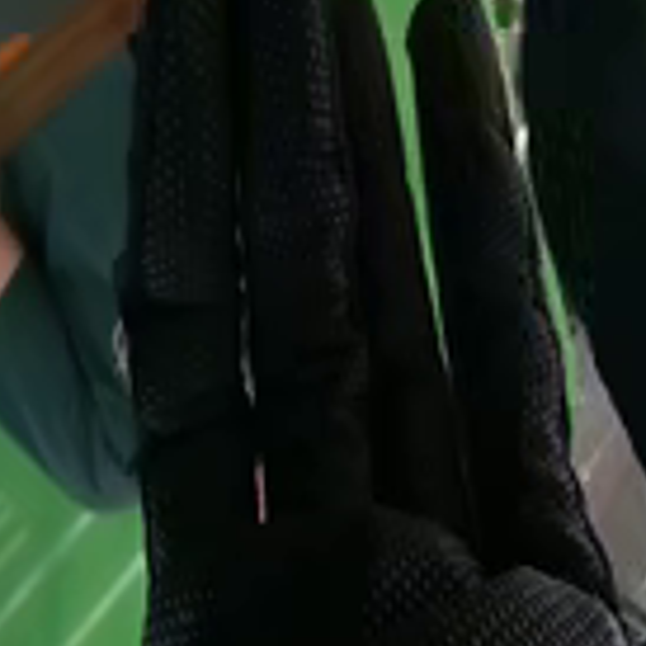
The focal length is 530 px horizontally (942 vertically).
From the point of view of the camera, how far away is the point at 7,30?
22.8cm

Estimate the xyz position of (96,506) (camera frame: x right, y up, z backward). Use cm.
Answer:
(-32.4, -14.8, -81.4)

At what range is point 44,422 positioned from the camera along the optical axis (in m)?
0.755

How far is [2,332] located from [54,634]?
2.213 ft

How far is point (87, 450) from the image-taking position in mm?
786

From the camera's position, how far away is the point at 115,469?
31.62 inches

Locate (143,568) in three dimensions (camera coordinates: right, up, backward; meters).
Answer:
(-0.410, -0.317, -1.299)

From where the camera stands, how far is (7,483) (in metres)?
1.174

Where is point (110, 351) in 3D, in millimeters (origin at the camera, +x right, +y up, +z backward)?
(-290, -20, -765)

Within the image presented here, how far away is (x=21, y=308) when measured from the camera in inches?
28.13

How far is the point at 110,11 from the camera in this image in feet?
1.002

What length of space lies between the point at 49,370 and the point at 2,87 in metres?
0.537

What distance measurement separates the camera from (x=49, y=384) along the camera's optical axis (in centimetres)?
75.5

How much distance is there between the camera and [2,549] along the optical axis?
1.185m
